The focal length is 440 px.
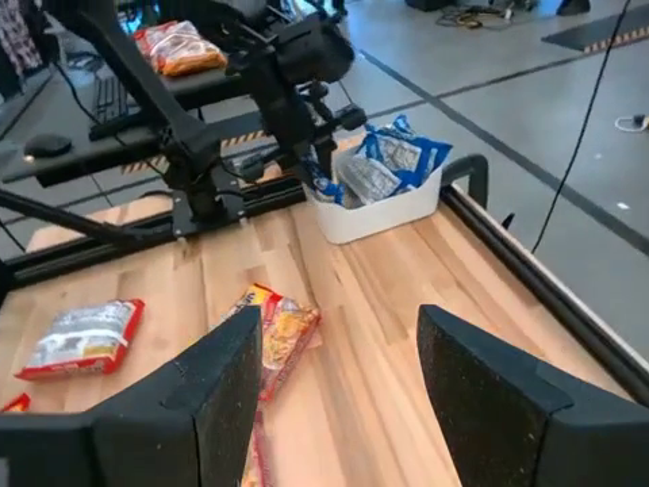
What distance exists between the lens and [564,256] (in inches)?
68.42

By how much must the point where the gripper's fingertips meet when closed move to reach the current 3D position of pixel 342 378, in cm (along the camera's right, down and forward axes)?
(1.4, 12.8, 37.0)

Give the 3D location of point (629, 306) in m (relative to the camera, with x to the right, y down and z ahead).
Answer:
(1.032, 0.213, 1.514)

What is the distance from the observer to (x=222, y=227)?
0.74 metres

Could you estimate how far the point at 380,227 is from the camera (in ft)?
2.16

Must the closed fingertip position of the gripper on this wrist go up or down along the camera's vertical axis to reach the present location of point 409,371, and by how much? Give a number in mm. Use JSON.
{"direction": "down", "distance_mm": 118}

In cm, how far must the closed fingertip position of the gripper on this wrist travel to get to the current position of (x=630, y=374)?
43.1

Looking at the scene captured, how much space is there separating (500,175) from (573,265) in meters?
0.70

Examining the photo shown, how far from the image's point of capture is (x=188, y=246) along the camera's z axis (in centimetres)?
71.6

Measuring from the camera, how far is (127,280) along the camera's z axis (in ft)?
2.21

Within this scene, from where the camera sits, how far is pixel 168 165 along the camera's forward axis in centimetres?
67.4

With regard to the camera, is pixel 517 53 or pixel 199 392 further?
pixel 517 53

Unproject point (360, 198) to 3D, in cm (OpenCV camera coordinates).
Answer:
(5.2, -6.7, 65.2)

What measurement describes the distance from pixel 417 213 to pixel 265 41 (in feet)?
1.06

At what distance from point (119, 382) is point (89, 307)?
0.417 feet

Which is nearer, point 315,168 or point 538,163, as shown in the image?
point 315,168

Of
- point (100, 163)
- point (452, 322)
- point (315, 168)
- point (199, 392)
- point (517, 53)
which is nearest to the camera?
point (199, 392)

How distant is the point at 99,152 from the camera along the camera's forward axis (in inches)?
37.18

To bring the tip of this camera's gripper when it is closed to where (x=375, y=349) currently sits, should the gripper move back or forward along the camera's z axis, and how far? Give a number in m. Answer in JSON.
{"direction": "forward", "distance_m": 0.392}

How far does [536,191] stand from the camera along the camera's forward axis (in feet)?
6.84

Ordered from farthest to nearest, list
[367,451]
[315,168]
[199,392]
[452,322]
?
1. [315,168]
2. [367,451]
3. [452,322]
4. [199,392]

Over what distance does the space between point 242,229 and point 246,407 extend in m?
0.66

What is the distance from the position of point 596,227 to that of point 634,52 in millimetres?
2045

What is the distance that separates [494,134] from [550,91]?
2.168 ft

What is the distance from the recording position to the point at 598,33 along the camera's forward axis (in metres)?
3.48

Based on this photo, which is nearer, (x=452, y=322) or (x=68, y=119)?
(x=452, y=322)

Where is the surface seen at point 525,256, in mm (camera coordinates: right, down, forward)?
(251, 16, 556)
